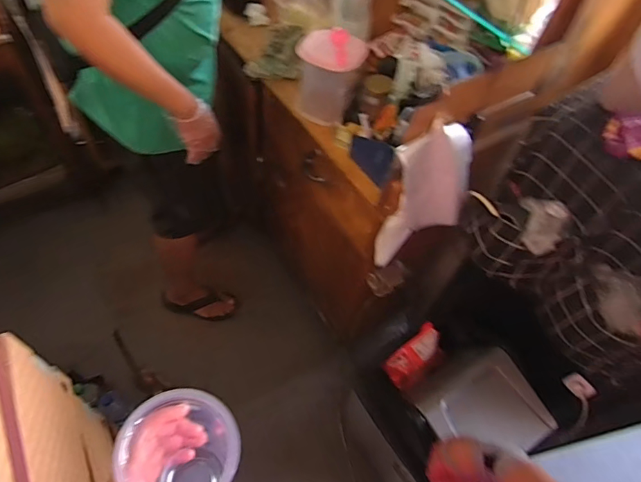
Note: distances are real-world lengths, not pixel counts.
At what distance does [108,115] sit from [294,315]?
0.919 metres

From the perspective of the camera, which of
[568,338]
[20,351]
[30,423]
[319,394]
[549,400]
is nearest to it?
[30,423]

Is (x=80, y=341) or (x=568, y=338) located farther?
(x=80, y=341)

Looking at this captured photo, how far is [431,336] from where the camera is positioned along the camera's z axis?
3.350ft

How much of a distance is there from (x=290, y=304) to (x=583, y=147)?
1109 mm

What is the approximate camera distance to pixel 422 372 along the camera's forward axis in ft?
3.349

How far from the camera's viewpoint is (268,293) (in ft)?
5.360

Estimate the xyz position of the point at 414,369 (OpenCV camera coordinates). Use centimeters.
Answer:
(21.6, 30.1, 102.7)

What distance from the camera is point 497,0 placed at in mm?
941

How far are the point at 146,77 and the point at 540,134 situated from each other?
27.93 inches

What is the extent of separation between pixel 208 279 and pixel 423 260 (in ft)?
2.872

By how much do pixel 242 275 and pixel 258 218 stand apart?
0.747 feet

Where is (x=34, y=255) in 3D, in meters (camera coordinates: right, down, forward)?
(-1.312, 0.067, 1.888)

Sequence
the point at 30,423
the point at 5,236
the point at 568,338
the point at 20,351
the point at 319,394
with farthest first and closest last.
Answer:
1. the point at 5,236
2. the point at 319,394
3. the point at 568,338
4. the point at 20,351
5. the point at 30,423

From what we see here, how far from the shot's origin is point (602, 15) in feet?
2.856

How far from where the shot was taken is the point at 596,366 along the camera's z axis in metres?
0.750

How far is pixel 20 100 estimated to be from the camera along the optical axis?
1676mm

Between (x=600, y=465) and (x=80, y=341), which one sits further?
(x=80, y=341)

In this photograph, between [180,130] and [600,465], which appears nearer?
[180,130]

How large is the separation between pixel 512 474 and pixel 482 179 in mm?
498

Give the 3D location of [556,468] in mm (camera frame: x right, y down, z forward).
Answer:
(817, 794, 1557)

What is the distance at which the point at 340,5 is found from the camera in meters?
1.160

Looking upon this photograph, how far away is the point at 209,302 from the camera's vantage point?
64.83 inches
